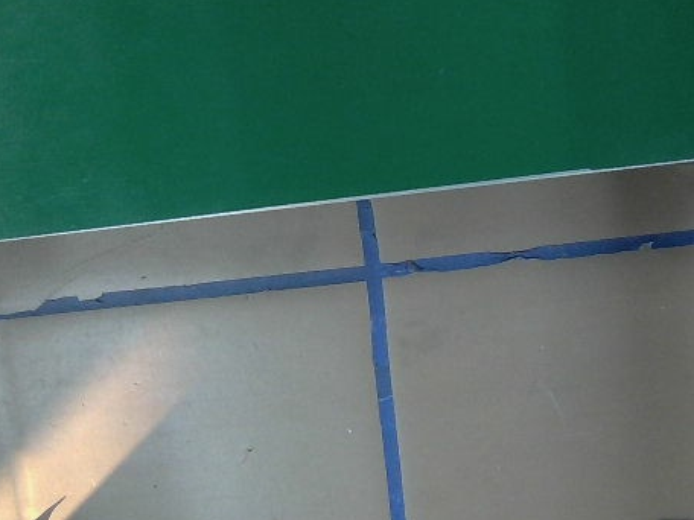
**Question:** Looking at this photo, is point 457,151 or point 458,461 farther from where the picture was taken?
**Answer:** point 458,461

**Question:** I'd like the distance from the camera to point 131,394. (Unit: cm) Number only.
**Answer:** 46.6

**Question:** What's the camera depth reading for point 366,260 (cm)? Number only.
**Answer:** 45.4

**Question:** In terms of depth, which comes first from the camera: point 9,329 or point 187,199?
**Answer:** point 187,199

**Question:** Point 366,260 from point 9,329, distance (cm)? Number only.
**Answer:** 23.3

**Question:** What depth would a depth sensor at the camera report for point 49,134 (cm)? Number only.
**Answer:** 38.2

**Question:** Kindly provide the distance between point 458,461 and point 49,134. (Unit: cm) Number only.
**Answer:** 31.5

